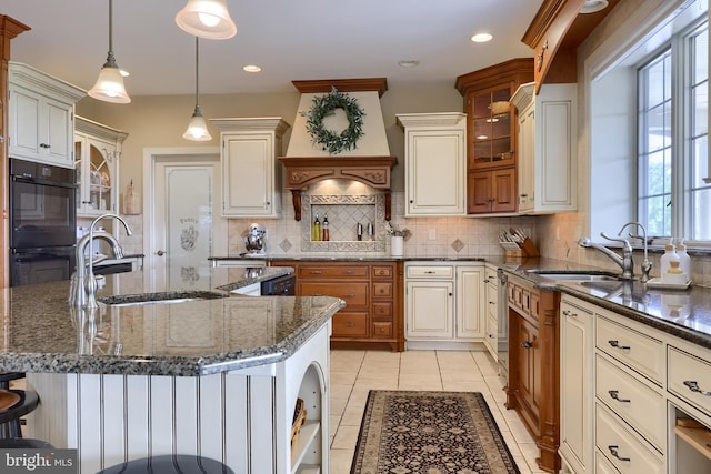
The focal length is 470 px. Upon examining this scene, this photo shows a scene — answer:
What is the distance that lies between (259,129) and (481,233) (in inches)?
103

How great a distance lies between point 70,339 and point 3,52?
3.36 m

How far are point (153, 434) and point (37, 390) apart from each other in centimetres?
44

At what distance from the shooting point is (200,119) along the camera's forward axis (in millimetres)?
3582

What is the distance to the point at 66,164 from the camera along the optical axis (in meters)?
4.01

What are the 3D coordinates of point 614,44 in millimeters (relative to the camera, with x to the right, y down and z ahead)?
(1599, -1184, 2881)

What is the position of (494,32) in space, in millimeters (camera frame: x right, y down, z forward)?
(1089, -1596, 3650)

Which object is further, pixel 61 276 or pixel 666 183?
pixel 61 276

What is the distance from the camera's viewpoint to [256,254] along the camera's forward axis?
195 inches

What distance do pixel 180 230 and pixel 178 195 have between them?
16.0 inches

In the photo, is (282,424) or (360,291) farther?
(360,291)

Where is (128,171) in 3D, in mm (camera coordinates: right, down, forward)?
(-2650, -765, 5453)

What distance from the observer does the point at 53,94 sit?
3840 millimetres

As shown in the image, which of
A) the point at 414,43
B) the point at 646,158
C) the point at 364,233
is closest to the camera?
the point at 646,158

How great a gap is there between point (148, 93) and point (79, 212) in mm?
1578

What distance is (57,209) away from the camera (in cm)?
387

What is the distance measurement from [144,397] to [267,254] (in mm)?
4025

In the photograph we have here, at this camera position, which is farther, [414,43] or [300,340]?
[414,43]

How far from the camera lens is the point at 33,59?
4215mm

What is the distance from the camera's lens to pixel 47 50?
4008 mm

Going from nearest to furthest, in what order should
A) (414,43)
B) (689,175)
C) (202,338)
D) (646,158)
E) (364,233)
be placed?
1. (202,338)
2. (689,175)
3. (646,158)
4. (414,43)
5. (364,233)

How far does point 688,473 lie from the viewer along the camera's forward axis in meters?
1.32

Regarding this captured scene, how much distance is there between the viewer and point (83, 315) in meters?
1.40
